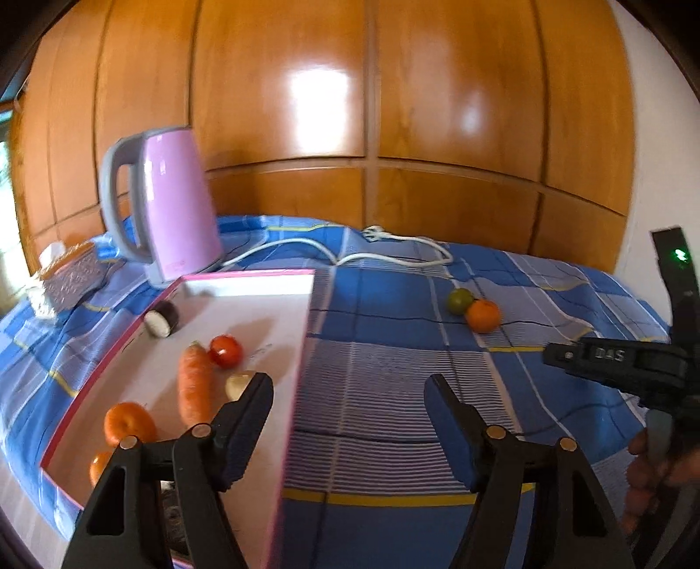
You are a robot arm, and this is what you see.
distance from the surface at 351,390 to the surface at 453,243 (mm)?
440 mm.
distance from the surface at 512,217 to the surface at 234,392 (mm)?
599 mm.
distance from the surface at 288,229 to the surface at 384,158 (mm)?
238 mm.
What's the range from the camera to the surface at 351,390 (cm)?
20.4 cm.
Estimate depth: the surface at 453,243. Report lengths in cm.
52.9 cm.
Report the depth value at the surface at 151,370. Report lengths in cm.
20.2 cm.
